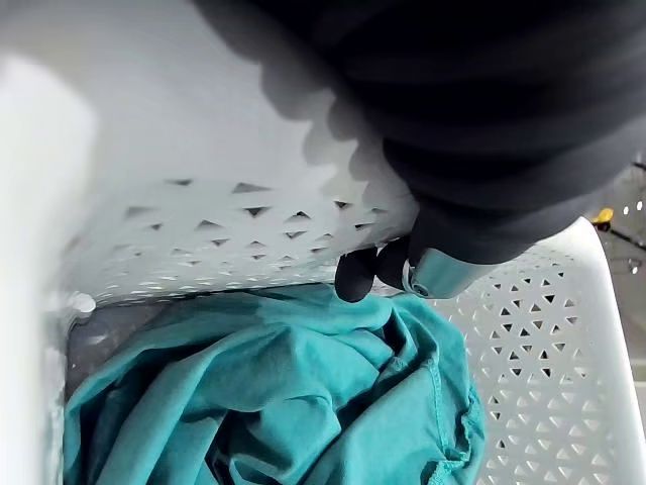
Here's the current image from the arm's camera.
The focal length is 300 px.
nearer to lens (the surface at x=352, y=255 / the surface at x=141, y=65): The surface at x=141, y=65
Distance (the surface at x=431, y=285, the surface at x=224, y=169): 0.067 meters
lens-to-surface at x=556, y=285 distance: 0.189 meters
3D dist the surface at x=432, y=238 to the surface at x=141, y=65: 0.066 meters
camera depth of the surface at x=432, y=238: 0.076 meters
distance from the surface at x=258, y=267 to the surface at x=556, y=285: 0.185 meters
